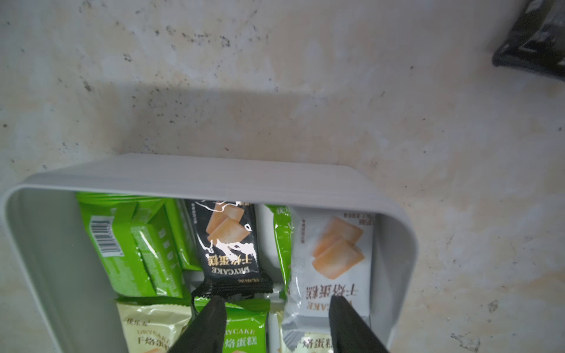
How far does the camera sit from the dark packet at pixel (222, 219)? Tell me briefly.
About 12.5 cm from the camera.
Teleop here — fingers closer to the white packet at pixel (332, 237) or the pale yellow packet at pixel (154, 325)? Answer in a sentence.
Go with the white packet.
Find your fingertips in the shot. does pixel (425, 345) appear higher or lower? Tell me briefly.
In the shot, pixel (425, 345) appears lower than the fingertips.
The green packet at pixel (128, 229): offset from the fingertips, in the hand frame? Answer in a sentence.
It needs 8.8 cm left, 1.4 cm up and 2.9 cm forward.
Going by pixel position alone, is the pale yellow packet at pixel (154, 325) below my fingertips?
Yes.
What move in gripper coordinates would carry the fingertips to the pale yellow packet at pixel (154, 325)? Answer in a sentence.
In the tool frame, the offset from the fingertips to the pale yellow packet at pixel (154, 325) is 8.7 cm left, 5.5 cm down and 1.9 cm forward.
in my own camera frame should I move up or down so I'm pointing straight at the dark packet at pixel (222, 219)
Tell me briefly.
Up.
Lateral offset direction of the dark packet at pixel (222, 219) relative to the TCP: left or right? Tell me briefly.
Left, as far as I can tell.
